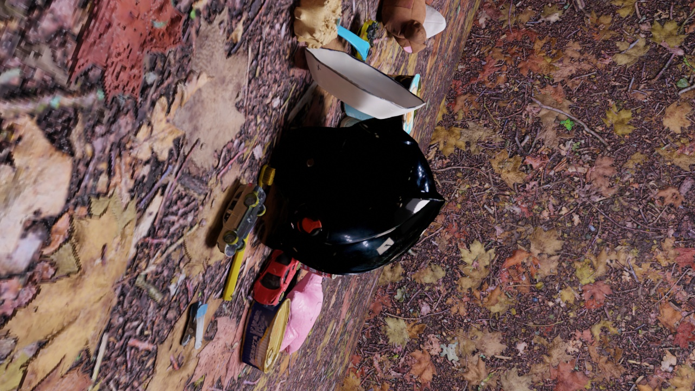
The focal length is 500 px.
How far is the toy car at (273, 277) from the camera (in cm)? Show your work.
Opposite edges: (288, 256), (260, 303)
Actual size ≈ 8.8 cm
Size in the image = √((288 − 260)² + (303 − 256)²) = 55 px
Distance = focal length × actual size ÷ size in the image = 500 × 8.8 ÷ 55 = 80.0 cm
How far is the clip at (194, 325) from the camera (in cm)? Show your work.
Opposite edges: (206, 304), (195, 348)
Actual size ≈ 5.5 cm
Size in the image = √((206 − 195)² + (348 − 304)²) = 45 px
Distance = focal length × actual size ÷ size in the image = 500 × 5.5 ÷ 45 = 61.1 cm
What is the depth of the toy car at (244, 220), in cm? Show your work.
Opposite edges: (260, 186), (219, 250)
Actual size ≈ 9.0 cm
Size in the image = √((260 − 219)² + (250 − 186)²) = 76 px
Distance = focal length × actual size ÷ size in the image = 500 × 9.0 ÷ 76 = 59.2 cm
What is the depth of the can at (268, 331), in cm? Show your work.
Opposite edges: (286, 298), (266, 372)
Actual size ≈ 12.8 cm
Size in the image = √((286 − 266)² + (372 − 298)²) = 77 px
Distance = focal length × actual size ÷ size in the image = 500 × 12.8 ÷ 77 = 83.1 cm
